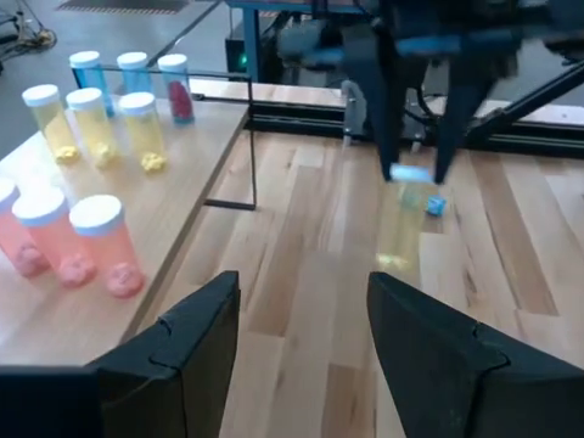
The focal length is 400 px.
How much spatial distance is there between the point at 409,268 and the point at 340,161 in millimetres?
221

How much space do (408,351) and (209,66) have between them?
3.12 metres

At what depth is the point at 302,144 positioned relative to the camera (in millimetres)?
639

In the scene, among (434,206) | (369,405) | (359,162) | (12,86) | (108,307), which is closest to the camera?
(108,307)

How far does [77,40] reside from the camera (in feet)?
11.26

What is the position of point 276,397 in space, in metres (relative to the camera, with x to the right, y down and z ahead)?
(-0.013, 0.153, 0.336)

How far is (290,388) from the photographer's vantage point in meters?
0.34

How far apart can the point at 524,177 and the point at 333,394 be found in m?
0.43

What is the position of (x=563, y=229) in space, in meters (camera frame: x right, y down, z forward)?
(0.332, 0.013, 0.492)

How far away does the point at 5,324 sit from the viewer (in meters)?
0.22

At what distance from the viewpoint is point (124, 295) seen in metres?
0.23

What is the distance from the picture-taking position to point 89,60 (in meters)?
0.37

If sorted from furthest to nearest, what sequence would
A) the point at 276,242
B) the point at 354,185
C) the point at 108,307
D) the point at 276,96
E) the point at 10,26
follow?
the point at 10,26
the point at 276,96
the point at 354,185
the point at 276,242
the point at 108,307

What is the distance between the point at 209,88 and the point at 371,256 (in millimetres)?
504

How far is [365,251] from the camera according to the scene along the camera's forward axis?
463mm

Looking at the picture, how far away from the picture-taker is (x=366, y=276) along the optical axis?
17.14 inches

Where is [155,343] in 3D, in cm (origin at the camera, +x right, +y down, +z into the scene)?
(-2.3, 2.1, 6.4)

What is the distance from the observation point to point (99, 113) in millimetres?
309

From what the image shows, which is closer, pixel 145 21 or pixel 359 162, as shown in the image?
pixel 359 162

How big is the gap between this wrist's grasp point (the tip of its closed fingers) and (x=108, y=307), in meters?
0.17

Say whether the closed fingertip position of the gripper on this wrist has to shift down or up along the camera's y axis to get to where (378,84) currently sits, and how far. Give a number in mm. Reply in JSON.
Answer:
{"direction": "up", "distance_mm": 105}

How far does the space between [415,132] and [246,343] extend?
41.8 cm

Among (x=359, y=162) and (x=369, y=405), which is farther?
(x=359, y=162)

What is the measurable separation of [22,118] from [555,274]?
2.94 metres

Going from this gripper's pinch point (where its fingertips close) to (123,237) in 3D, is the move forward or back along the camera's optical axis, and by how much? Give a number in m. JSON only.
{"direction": "forward", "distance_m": 0.103}

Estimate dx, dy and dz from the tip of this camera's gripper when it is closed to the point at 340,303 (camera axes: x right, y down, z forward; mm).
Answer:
(44, 67, 299)

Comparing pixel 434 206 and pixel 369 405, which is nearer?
pixel 369 405
